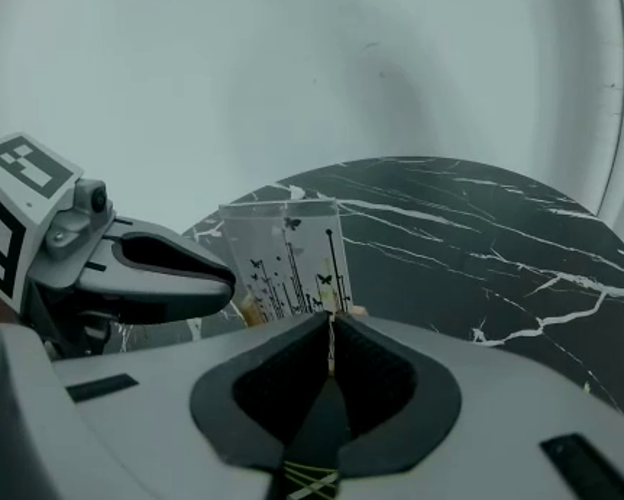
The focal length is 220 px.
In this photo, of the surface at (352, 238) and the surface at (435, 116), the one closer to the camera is the surface at (352, 238).
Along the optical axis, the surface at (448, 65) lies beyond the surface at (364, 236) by 0.050 m.
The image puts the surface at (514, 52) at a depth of 0.276 m.
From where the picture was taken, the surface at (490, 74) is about 0.334 m away.
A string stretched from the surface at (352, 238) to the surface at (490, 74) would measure 0.570 m.
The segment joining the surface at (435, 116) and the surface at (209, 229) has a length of 0.618 m.
